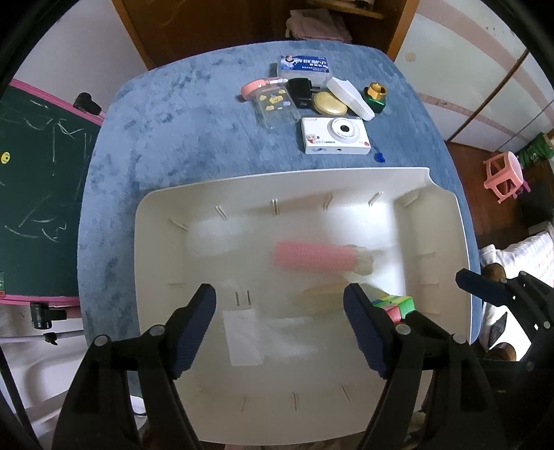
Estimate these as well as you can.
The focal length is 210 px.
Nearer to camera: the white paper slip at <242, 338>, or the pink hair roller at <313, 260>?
The white paper slip.
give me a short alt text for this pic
black gripper fingers reach over a white bin on a table, with assorted small items in and around it.
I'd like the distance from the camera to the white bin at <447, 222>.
About 17.3 cm.
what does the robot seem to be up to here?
sorting small items with a bin
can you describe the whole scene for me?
a big pale bin sits on a blue-covered table, holding a pink cylinder, a multicoloured cube and a few pale items. behind it there's a little cluster of things including a compact camera and a round gold tin. a dark green board with a pink frame stands on the left, and a pink stool is off to the right.
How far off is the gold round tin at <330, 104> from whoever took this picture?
About 26.3 cm.
